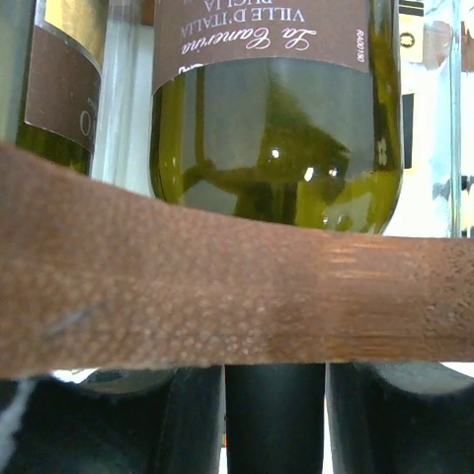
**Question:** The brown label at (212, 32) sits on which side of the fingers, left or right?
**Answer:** left

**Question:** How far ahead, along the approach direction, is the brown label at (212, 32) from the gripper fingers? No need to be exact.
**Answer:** Around 1cm to go.

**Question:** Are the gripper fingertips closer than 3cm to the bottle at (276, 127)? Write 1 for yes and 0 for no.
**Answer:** 0

